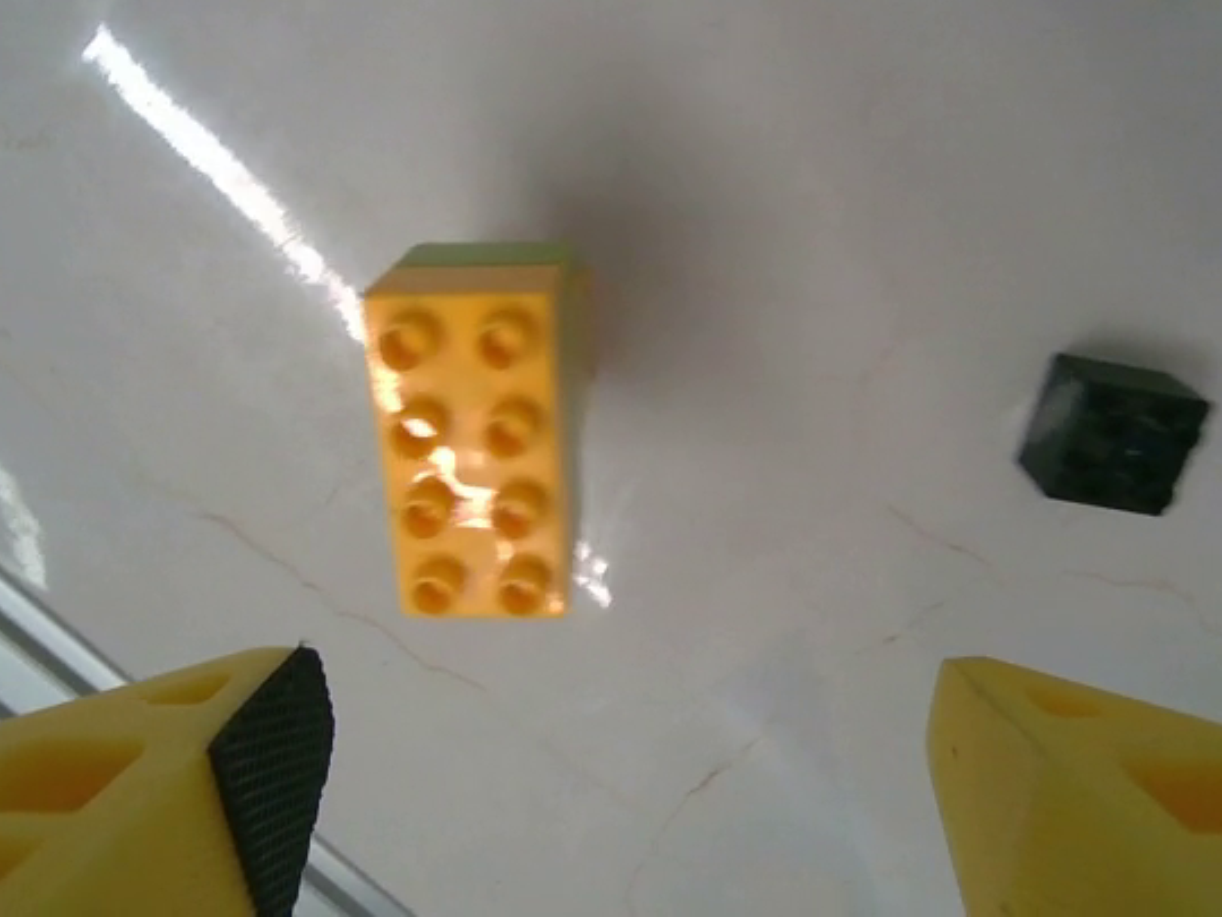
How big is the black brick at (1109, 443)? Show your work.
Real size ≈ 3.5 cm
Edges: (1090, 504), (1135, 366)
Size in pixels = √((1135 - 1090)² + (504 - 366)²) = 145 px
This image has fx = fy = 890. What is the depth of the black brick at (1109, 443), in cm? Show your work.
Distance from the camera = focal length · real size / size in pixels = 890 · 3.5 / 145 = 21.5 cm
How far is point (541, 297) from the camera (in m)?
0.146
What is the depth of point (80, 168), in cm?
21.8
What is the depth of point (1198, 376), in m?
0.224
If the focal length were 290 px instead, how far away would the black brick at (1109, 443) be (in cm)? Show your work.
Distance from the camera = focal length · real size / size in pixels = 290 · 3.5 / 145 = 7.0 cm
